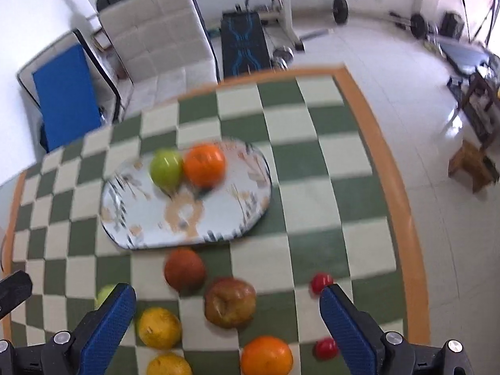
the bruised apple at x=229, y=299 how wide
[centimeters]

My estimate is 6.0 cm.

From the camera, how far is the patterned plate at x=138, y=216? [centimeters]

About 38.3 cm from the camera.

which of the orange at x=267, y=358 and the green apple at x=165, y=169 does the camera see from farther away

The green apple, by depth.

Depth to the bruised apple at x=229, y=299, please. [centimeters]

Approximately 27.4 cm.

